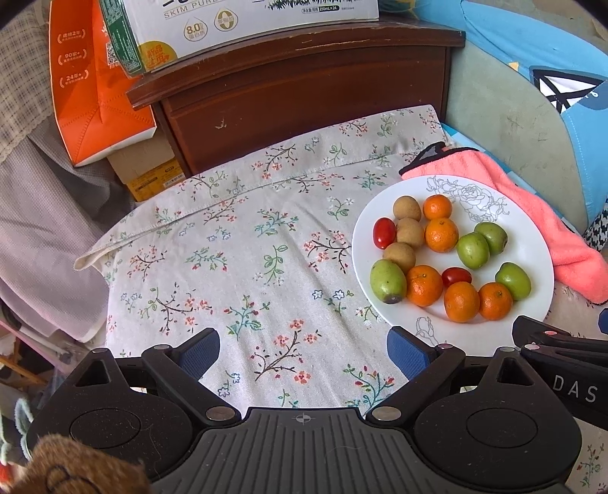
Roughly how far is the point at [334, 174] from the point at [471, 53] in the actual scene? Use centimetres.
~32.0 centimetres
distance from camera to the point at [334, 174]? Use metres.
About 0.351 metres from the camera.
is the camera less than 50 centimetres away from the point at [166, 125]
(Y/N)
Y
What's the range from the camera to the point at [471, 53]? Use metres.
The depth is 0.300 metres.
